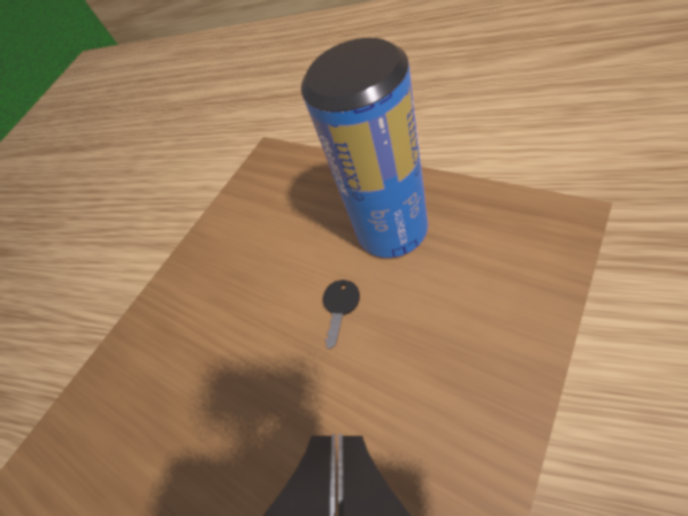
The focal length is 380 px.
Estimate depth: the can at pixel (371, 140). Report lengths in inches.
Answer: About 7.3 inches.
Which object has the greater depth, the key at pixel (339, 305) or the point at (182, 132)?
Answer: The point at (182, 132).
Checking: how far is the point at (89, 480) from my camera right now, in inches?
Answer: About 9.7 inches.
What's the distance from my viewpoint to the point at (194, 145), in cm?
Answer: About 41.6 centimetres.
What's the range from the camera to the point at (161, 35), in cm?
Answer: About 68.5 centimetres.
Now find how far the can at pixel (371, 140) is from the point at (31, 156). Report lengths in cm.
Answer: About 52.6 centimetres.
